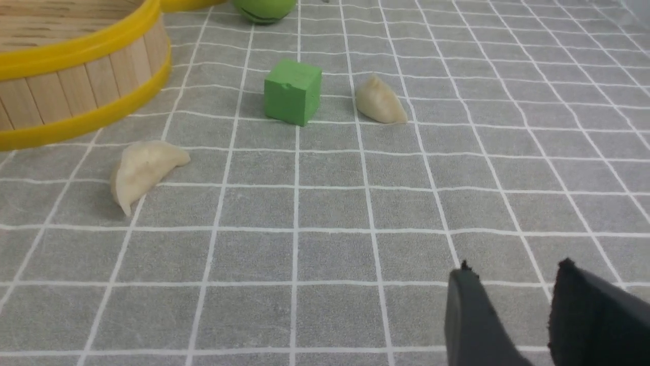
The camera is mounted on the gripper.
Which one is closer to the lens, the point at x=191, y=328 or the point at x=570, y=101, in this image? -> point at x=191, y=328
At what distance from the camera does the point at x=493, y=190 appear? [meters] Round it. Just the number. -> 0.33
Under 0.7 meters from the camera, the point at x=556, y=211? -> yes
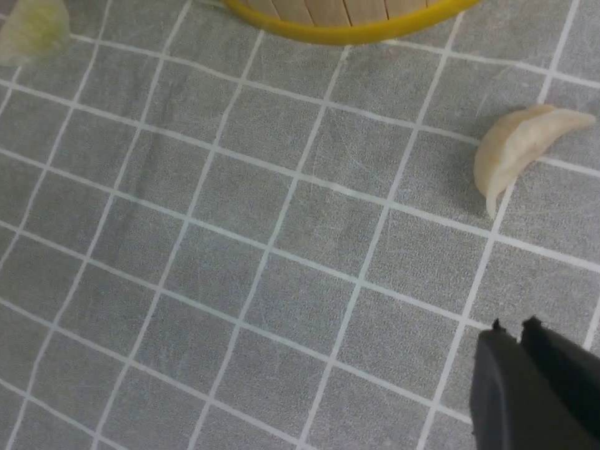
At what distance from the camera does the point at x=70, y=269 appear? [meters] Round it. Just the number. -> 0.31
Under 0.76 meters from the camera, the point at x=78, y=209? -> yes
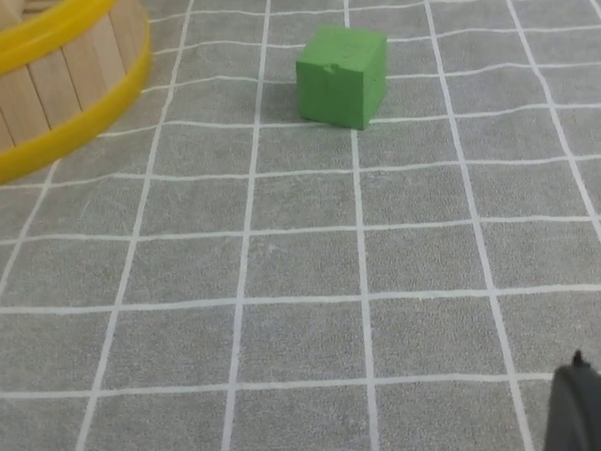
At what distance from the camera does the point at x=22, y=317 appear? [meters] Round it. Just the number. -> 0.30
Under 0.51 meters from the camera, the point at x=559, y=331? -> yes
